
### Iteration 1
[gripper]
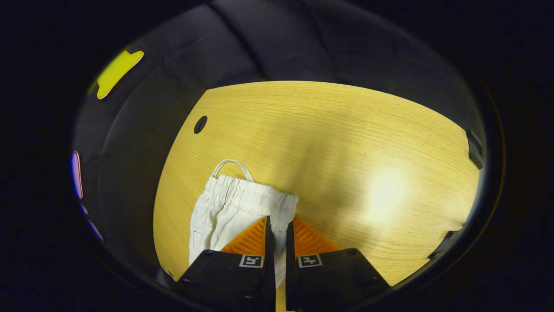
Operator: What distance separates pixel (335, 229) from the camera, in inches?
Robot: 4.5 inches
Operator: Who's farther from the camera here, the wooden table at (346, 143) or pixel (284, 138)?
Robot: pixel (284, 138)
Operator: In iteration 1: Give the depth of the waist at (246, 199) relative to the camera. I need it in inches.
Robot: 6.0 inches

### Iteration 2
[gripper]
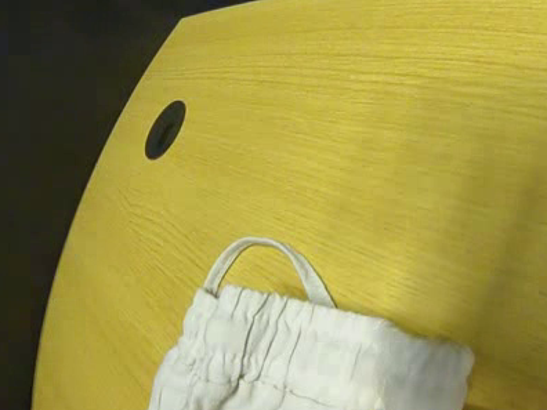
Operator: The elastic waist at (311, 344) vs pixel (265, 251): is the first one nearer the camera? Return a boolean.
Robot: true
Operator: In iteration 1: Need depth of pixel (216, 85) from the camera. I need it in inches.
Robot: 16.5 inches
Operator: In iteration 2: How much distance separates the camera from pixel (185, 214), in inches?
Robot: 11.3 inches
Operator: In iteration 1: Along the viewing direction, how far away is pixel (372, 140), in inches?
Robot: 4.9 inches
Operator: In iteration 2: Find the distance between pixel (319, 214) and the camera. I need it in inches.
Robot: 7.8 inches
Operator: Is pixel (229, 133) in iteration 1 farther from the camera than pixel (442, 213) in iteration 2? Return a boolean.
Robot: true
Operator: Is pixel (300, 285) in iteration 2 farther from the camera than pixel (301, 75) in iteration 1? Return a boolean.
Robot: false
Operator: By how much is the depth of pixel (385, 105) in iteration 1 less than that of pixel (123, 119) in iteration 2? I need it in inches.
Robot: 13.6 inches
